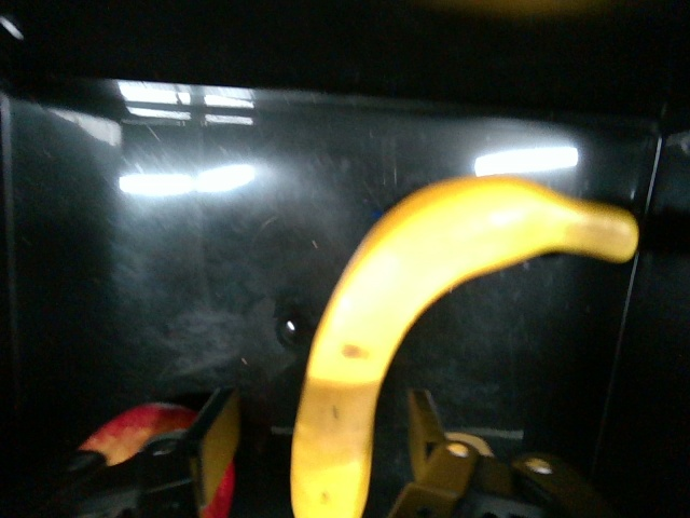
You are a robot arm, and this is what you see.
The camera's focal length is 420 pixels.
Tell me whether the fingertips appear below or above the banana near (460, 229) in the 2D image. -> below
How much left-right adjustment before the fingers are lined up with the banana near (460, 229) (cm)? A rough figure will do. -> 5 right
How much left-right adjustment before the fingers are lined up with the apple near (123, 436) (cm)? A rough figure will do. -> 8 left
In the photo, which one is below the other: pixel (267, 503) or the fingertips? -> pixel (267, 503)
